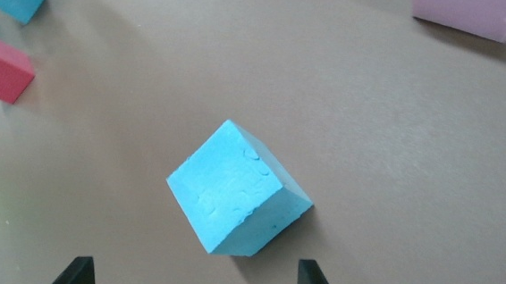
(1) Sideways adjustment for the resting block at [239, 197] in centimeters?
Solution: Right 2.1 cm
(2) After a 7 cm push forward along its pointing axis, is the end effector still shy of the resting block at [239, 197]?
Solution: No
(3) Up or down in the image to point at the resting block at [239, 197]?
Solution: Up
